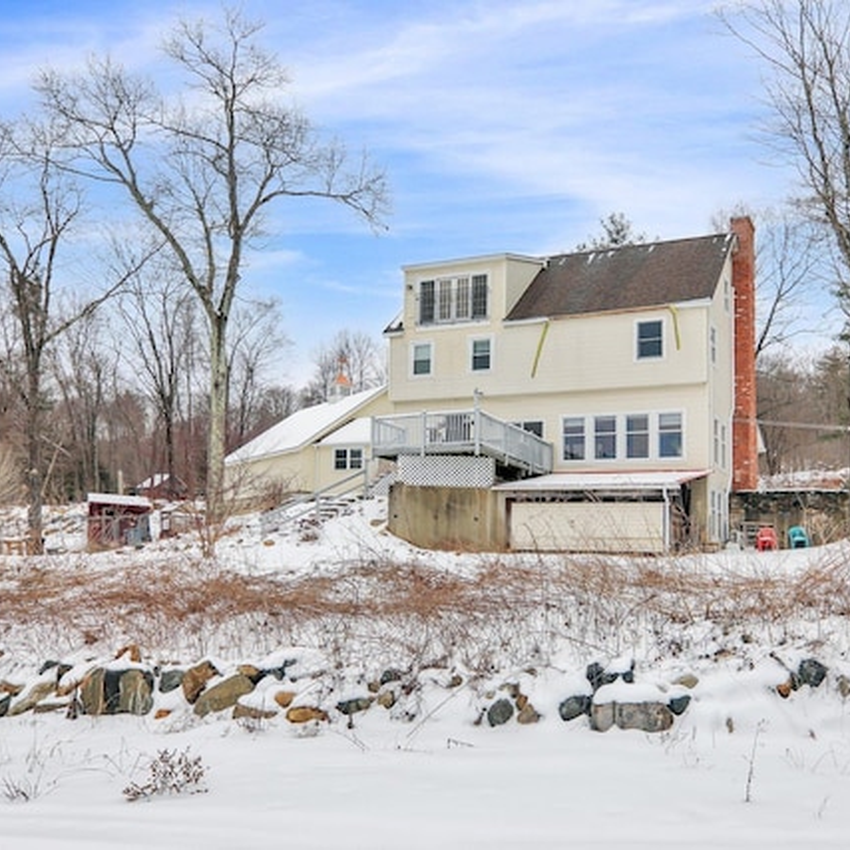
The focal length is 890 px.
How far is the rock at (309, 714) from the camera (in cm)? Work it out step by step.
Endpoints: (285, 715), (328, 715)
Real span ≈ 35.3 cm
Apparent span = 328 − 285 = 43 px
Depth = focal length × real span ÷ apparent span = 890 × 35.3 ÷ 43 = 730.6 cm
